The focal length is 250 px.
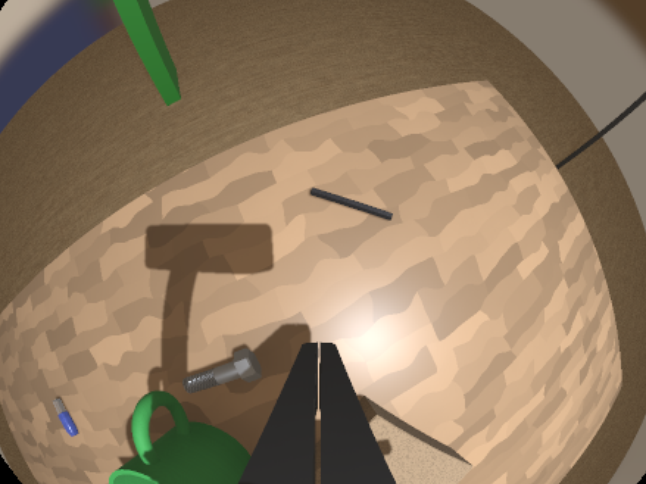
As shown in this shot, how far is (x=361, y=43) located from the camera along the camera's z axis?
1.430 m

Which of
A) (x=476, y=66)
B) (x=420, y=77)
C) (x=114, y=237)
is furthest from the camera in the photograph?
(x=476, y=66)

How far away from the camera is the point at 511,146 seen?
21.1cm

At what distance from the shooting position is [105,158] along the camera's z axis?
1.078 m

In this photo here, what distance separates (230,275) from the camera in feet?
0.530

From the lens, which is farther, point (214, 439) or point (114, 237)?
point (114, 237)

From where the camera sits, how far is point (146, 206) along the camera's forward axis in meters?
0.171

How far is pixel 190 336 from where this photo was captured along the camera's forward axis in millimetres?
148

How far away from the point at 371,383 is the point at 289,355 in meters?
0.059

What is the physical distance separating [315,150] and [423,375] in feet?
0.627

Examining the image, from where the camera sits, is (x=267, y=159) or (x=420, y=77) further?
(x=420, y=77)

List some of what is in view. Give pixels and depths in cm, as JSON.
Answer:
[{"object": "mug", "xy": [184, 452], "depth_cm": 8.9}, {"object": "bolt", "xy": [225, 372], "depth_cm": 13.1}]

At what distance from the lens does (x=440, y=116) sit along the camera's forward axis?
212mm

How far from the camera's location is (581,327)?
15.9 centimetres

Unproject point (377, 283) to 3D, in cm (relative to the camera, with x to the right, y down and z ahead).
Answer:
(3.7, 2.8, 16.5)

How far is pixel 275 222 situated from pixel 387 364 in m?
0.126

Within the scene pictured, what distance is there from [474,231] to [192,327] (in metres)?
0.231

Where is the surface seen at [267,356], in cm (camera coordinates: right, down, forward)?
(-3.7, 7.6, 14.9)
